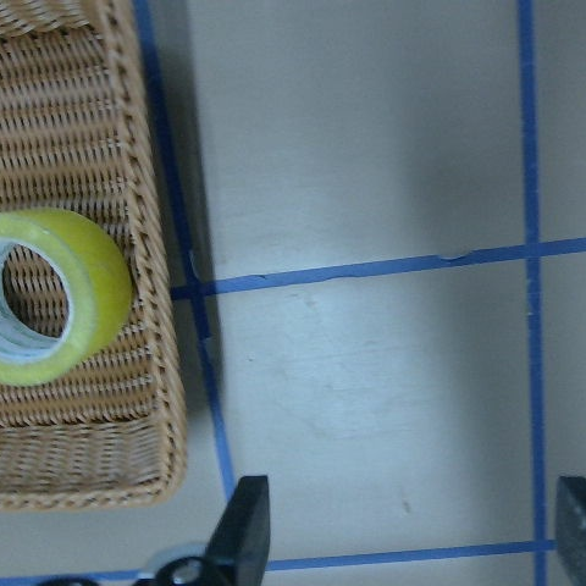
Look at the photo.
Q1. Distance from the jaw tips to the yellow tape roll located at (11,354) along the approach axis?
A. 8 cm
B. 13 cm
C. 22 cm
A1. C. 22 cm

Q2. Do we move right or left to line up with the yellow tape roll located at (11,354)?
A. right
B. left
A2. B. left

